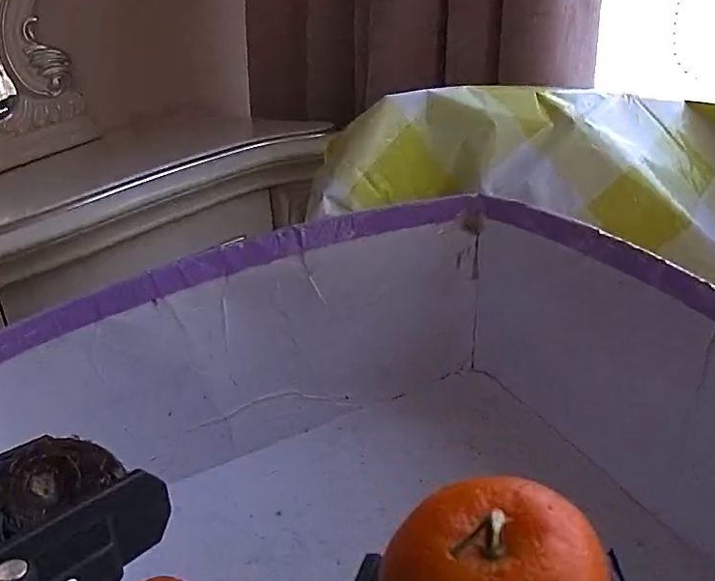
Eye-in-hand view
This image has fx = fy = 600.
Less than 9.8 centimetres between the lens and the box at (x=694, y=289)? Return a boolean.
false

Less than 80 centimetres between the lens and the spot at (x=292, y=375)? Return a boolean.
true

Less than 20 centimetres between the lens and the spot at (x=213, y=405)? Return a boolean.
false

Less than 20 centimetres between the lens and the spot at (x=306, y=229)? Return a boolean.
false

Less than 110 centimetres between the lens and the spot at (x=221, y=141)? Return a boolean.
true

Less than 10 centimetres between the lens and the spot at (x=683, y=366)? Return a boolean.
false

